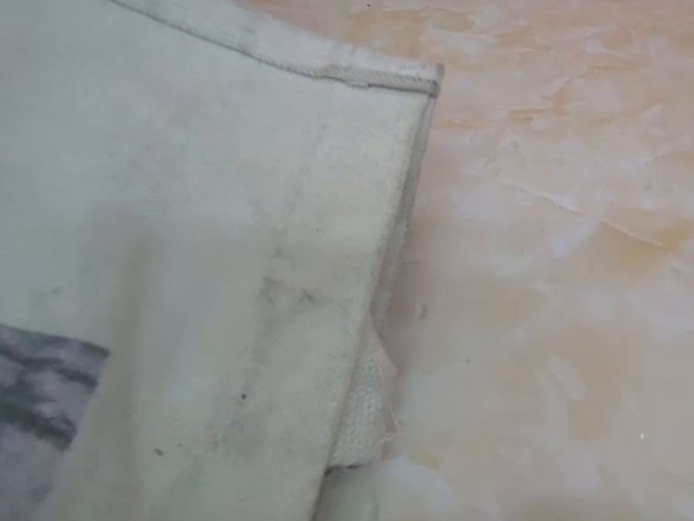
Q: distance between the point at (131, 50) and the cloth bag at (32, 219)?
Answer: 0.047 meters
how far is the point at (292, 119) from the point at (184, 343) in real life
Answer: 0.061 meters
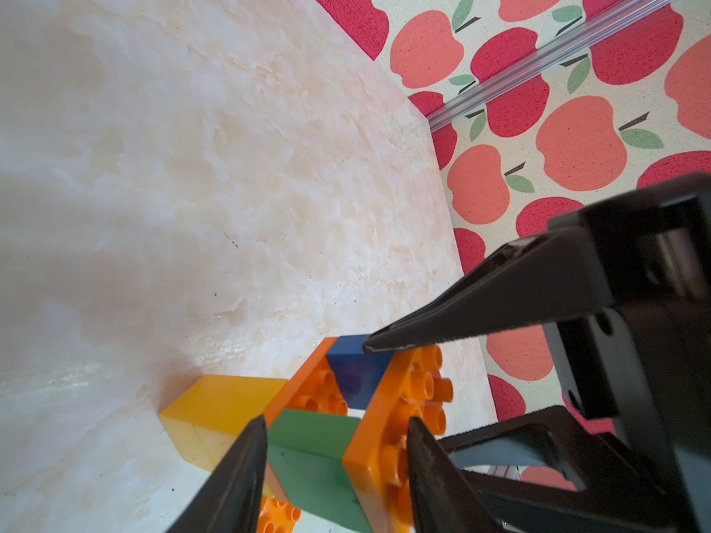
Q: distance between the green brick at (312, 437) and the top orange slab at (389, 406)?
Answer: 0.026 meters
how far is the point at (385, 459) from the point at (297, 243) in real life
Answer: 0.217 meters
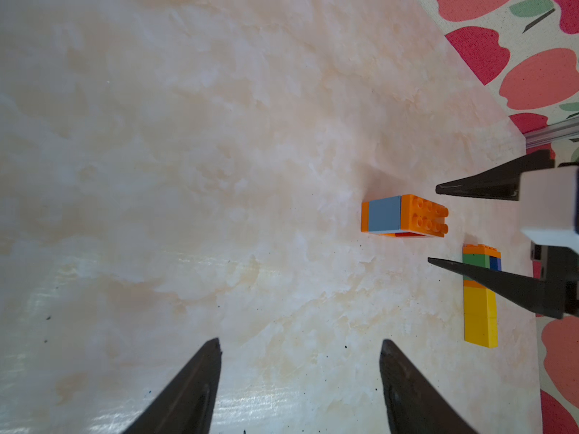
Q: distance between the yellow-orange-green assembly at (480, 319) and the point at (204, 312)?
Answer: 0.395 meters
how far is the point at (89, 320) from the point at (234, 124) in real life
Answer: 0.152 meters
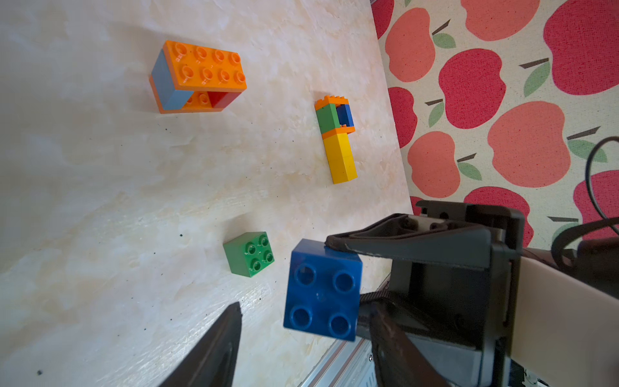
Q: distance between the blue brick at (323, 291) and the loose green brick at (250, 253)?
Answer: 0.132 meters
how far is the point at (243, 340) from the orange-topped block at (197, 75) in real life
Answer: 0.248 meters
